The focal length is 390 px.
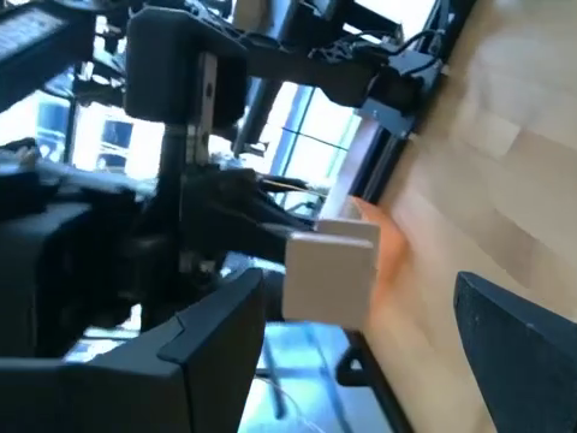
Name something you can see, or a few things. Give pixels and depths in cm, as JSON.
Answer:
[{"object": "block", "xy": [329, 277], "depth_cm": 15.4}]

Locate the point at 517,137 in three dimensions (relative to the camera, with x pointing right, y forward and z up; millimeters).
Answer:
(267, 428, 92)

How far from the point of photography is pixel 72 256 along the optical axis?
0.148 meters

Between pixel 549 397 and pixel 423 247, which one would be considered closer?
pixel 549 397

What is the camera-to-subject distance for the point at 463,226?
1.575 ft

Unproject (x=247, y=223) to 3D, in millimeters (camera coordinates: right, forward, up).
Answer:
(-17, 167, -3)

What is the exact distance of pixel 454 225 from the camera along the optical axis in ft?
1.623

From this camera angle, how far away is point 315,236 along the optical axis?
159mm

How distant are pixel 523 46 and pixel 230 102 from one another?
428mm

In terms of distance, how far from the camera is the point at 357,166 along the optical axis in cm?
73.0

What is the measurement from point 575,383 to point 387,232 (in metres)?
0.534

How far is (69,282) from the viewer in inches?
5.79

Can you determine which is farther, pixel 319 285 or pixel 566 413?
pixel 319 285

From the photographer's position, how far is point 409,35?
672 mm

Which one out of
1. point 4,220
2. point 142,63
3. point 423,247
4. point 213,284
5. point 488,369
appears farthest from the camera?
point 423,247

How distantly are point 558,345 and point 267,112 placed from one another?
118.1 centimetres

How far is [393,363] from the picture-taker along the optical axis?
1.807ft

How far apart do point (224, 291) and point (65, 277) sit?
85 millimetres
